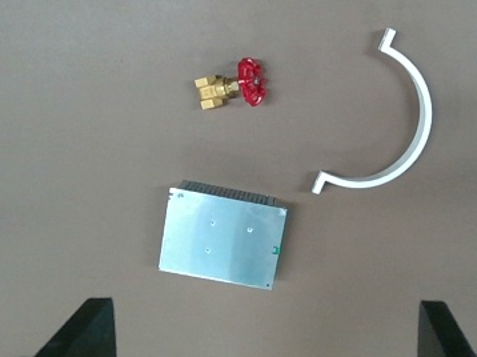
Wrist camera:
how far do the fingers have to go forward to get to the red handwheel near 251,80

Estimated 382 mm.

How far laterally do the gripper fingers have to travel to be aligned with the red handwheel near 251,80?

Should be 40 mm to the left.

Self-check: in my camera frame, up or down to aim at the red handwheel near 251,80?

Up, as the camera sees it.

